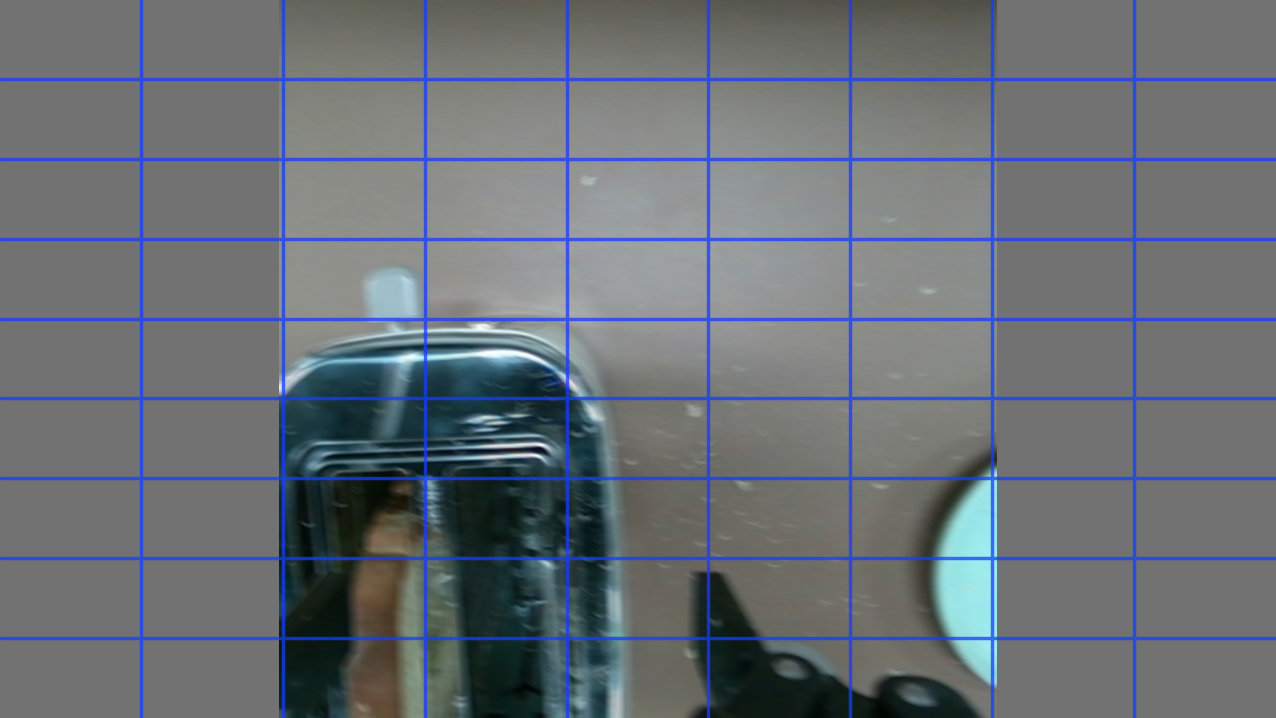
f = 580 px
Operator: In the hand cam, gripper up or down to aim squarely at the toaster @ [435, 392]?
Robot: up
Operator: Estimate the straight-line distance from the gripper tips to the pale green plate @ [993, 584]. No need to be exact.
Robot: 16 in
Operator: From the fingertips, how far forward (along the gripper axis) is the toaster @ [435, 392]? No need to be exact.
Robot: 3 in
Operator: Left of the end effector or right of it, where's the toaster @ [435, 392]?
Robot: left
